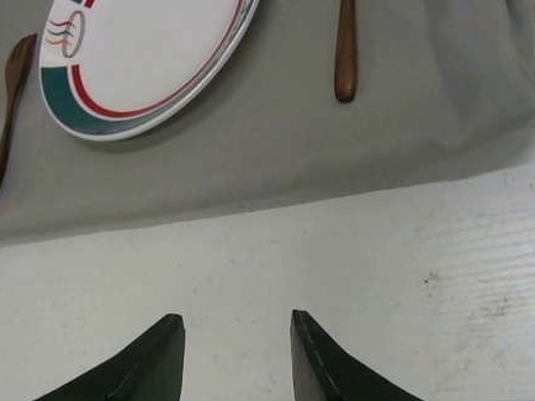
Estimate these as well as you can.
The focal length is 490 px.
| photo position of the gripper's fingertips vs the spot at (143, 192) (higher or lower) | Lower. |
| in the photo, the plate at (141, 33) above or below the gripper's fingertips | Above. |
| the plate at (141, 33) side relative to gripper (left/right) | Left. |
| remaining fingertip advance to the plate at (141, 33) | 0.26 m. |
